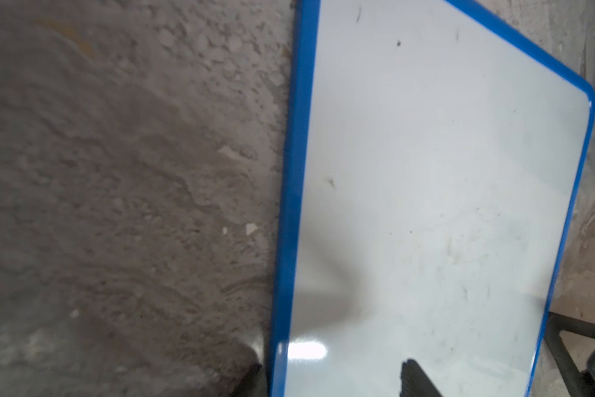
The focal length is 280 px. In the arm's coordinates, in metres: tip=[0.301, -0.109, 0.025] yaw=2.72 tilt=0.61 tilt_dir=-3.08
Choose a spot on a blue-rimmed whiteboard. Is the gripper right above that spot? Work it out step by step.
Blue-rimmed whiteboard: at (441, 119)
Going straight down, the gripper lands at: (319, 354)
Offset right in the image ≈ 0.055 m
Offset up in the image ≈ 0.082 m
Image right, in the arm's axes = (cos(yaw), sin(yaw)) = (cos(2.72), sin(2.72)) = (-0.912, 0.409)
Image up, in the arm's axes = (-sin(yaw), cos(yaw)) = (-0.409, -0.912)
Move = offset right × image right + offset up × image up = 0.055 × (-0.912, 0.409) + 0.082 × (-0.409, -0.912) = (-0.084, -0.052) m
Goal = tip + move = (0.301, -0.109) + (-0.084, -0.052) = (0.217, -0.161) m
Distance to move = √((-0.084)² + (-0.052)²) = 0.099 m
Lined up (within 0.02 m)? 0.099 ≥ 0.02, so no
